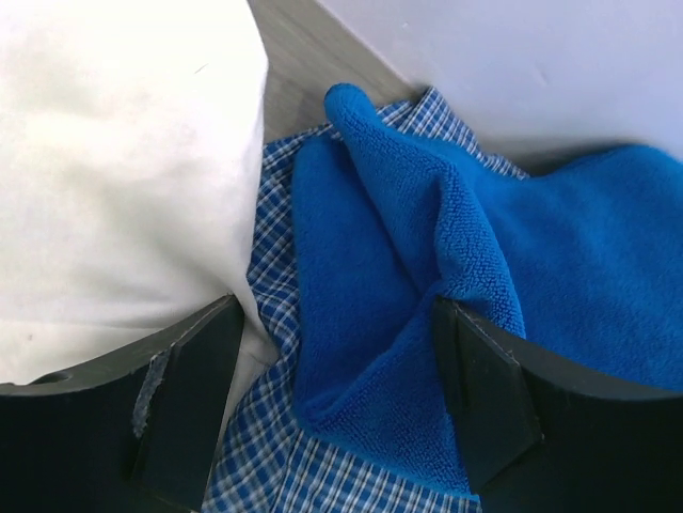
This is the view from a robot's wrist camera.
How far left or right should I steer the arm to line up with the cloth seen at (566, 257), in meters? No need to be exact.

right by 0.10 m

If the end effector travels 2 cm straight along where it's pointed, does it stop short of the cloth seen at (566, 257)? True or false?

true

